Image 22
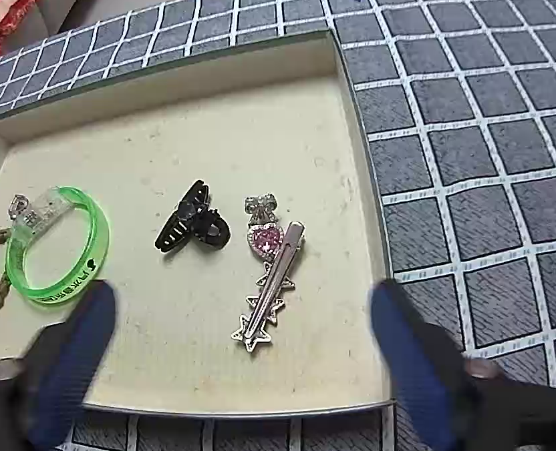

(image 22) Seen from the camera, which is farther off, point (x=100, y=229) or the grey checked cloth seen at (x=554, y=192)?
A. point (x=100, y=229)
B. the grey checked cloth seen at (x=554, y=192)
A. point (x=100, y=229)
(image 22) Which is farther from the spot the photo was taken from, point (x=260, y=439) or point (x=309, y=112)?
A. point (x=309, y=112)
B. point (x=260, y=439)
A. point (x=309, y=112)
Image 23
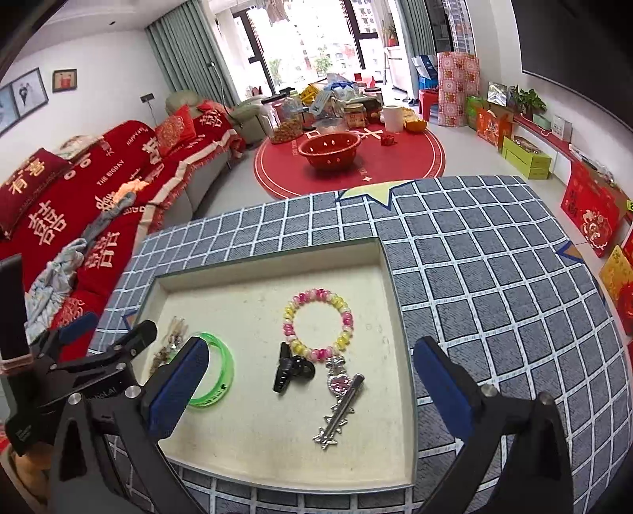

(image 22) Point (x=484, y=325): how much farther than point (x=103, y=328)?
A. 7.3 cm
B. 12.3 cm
A. 7.3 cm
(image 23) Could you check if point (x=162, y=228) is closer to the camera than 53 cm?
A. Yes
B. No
B. No
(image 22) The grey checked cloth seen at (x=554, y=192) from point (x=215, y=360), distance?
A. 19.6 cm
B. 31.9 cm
A. 19.6 cm
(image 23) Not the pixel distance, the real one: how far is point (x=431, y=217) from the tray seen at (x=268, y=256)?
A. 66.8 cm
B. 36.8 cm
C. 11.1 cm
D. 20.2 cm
D. 20.2 cm
